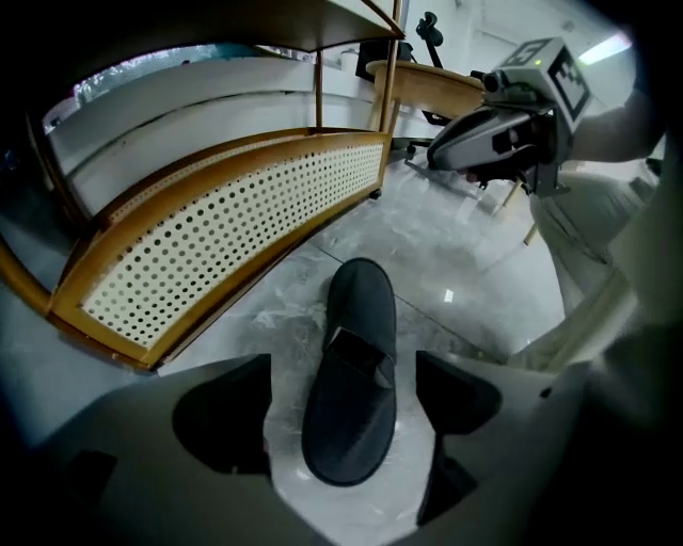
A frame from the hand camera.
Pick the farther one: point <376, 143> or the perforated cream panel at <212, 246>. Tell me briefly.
The farther one is point <376, 143>.
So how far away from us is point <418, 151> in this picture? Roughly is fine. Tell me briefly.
Looks like 1101 millimeters.
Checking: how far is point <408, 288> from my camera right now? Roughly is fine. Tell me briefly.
Somewhere near 284 millimeters.
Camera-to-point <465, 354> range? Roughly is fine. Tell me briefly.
Maybe 215 millimeters.
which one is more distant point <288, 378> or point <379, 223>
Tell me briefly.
I think point <379, 223>.
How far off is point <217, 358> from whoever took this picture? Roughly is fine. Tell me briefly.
183 millimeters from the camera.
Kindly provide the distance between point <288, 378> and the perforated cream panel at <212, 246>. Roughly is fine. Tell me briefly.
Around 189 millimeters.
